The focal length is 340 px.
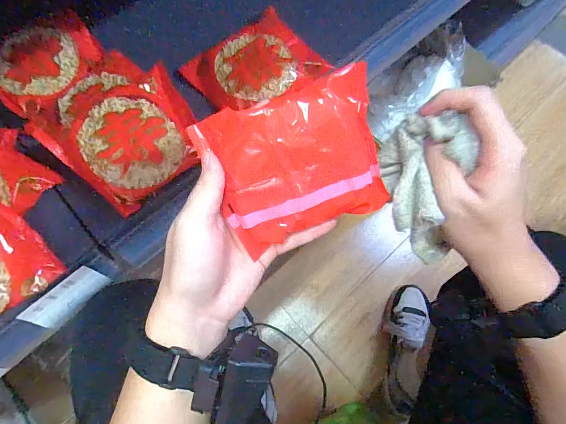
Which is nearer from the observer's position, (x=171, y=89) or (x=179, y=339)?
(x=179, y=339)

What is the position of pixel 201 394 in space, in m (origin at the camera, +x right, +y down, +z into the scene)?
(-0.054, 0.121, 0.226)

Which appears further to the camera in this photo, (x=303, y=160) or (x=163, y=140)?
(x=163, y=140)

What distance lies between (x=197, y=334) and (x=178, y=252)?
63mm

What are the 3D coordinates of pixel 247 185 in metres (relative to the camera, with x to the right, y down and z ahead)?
(-0.025, -0.019, 0.242)

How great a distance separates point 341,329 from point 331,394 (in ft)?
0.475

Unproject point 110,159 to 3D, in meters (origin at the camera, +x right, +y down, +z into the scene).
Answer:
(-0.164, -0.050, 0.327)

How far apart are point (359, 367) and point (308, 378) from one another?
12.3 cm

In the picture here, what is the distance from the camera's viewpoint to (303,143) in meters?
0.239

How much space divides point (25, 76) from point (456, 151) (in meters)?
0.447

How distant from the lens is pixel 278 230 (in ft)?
0.870

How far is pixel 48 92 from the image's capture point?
0.381 m

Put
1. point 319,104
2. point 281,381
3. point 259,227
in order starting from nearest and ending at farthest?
point 319,104 → point 259,227 → point 281,381

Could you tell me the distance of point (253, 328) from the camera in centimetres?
77.3

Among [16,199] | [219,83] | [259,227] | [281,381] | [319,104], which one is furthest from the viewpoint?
[281,381]

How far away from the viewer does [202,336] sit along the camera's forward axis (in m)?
0.247

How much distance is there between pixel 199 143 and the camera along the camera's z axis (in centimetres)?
24.9

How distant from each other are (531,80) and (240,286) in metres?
1.331

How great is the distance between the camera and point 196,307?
238 millimetres

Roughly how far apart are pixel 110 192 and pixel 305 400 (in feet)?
2.141

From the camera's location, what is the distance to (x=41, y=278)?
314 mm

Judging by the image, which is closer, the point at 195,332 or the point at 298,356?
the point at 195,332

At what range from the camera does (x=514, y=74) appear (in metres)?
1.177
